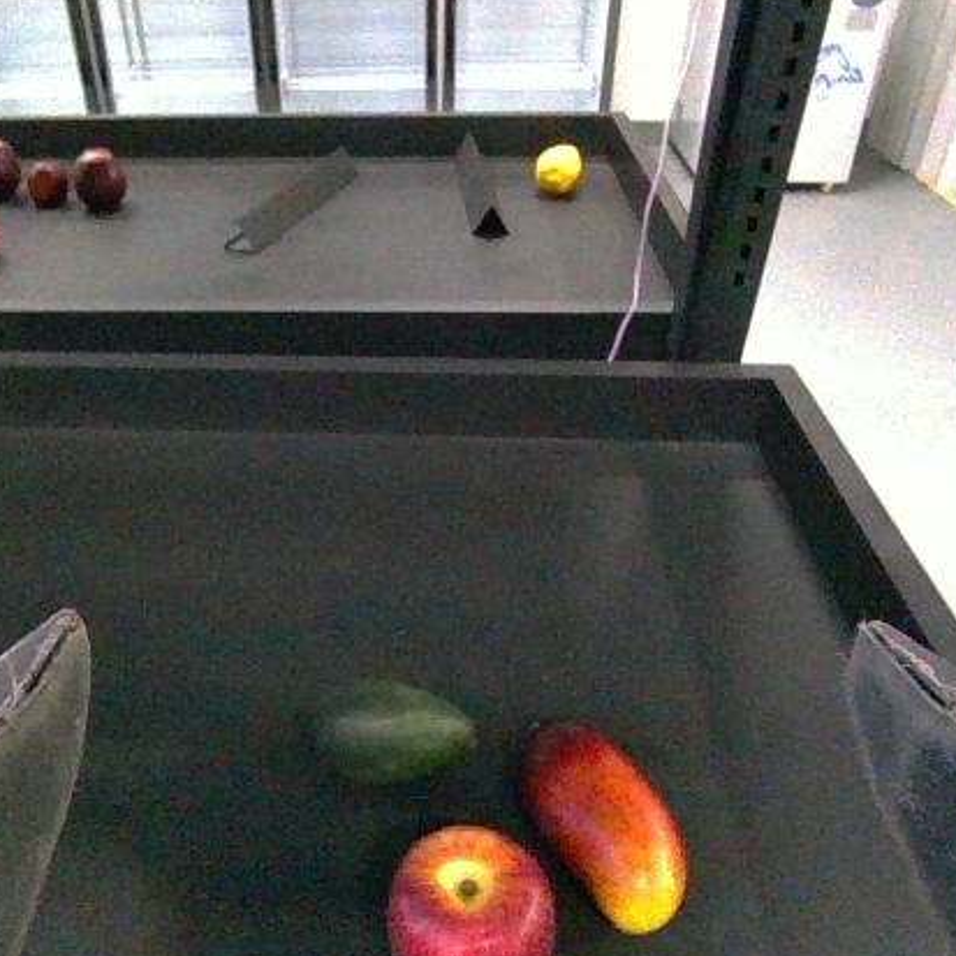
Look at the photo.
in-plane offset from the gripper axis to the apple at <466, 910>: Right 0.026 meters / down 0.328 meters
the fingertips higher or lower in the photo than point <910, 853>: Higher
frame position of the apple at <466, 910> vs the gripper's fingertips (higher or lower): Lower
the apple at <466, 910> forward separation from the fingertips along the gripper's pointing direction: 0.182 meters
